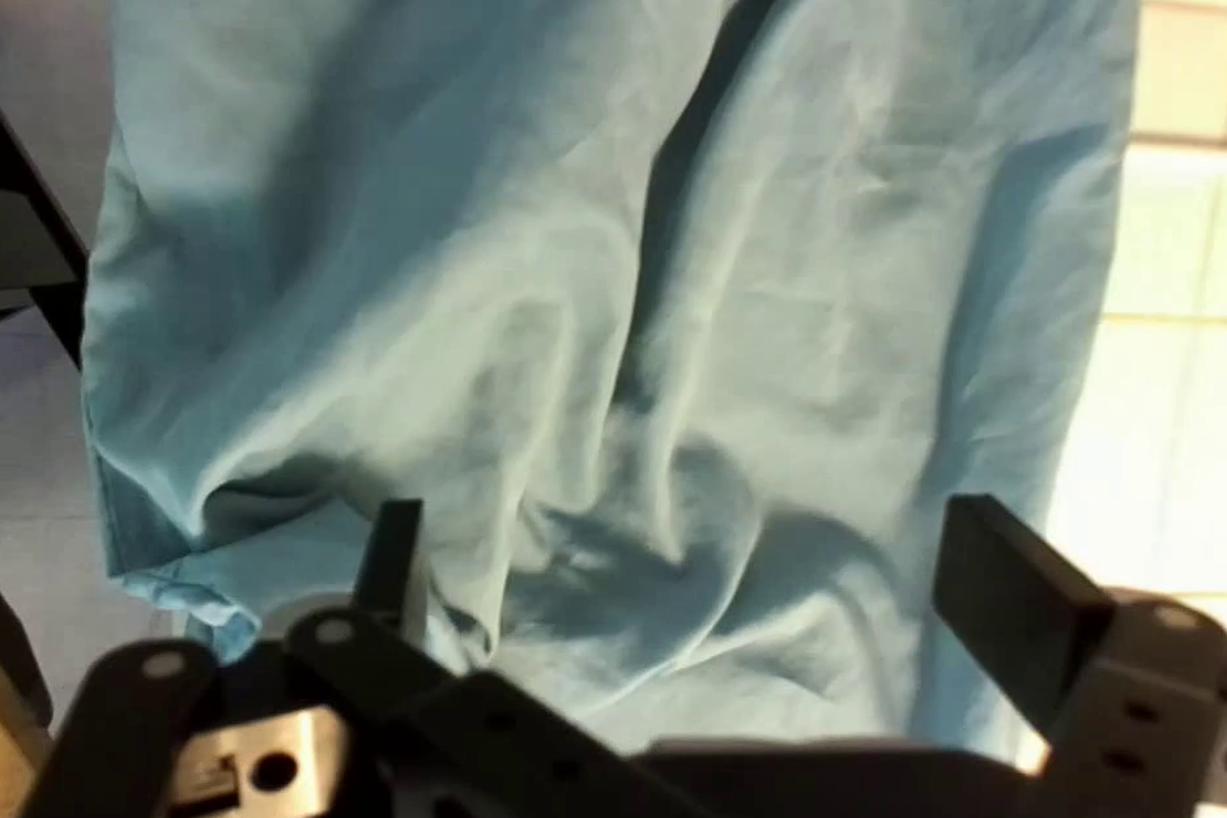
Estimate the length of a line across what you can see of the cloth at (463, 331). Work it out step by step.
Real size ≈ 32.5 cm
Edges: (86, 321), (1090, 348)
Size in the image = √((1090 - 86)² + (348 - 321)²) = 1004 px
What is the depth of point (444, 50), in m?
0.29
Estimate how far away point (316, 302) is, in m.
0.28
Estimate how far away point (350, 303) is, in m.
0.27
